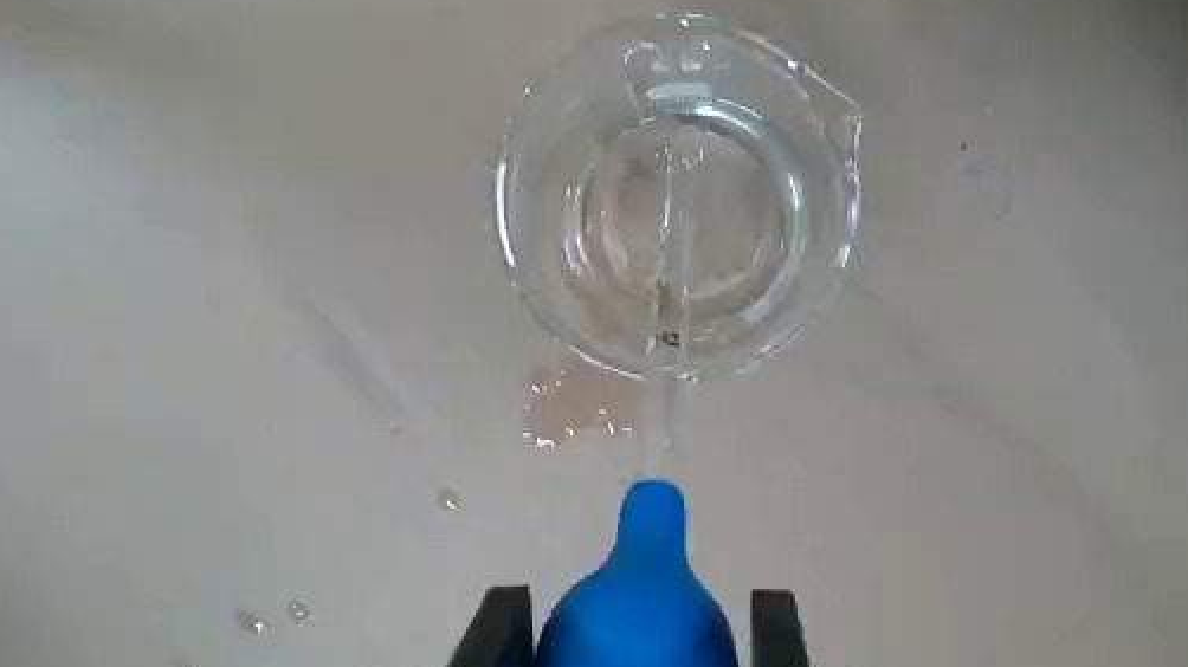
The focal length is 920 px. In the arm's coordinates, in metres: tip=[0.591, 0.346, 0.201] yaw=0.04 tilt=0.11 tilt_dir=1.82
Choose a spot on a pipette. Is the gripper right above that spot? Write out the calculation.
Pipette: pixel (640, 625)
Going straight down, the gripper lands at: (646, 630)
Offset right in the picture ≈ -0.001 m
Offset up in the picture ≈ 0.002 m
Picture right, in the arm's axes = (cos(yaw), sin(yaw)) = (cos(0.04), sin(0.04)) = (0.999, 0.040)
Picture up, in the arm's axes = (-sin(yaw), cos(yaw)) = (-0.040, 0.999)
Move = offset right × picture right + offset up × picture up = -0.001 × (0.999, 0.040) + 0.002 × (-0.040, 0.999) = (-0.001, 0.002) m
Target = tip + move = (0.591, 0.346) + (-0.001, 0.002) = (0.590, 0.348) m
Length of the move = √((-0.001)² + 0.002²) = 0.002 m
Lined up (within 0.02 m)? 0.002 < 0.02, so yes
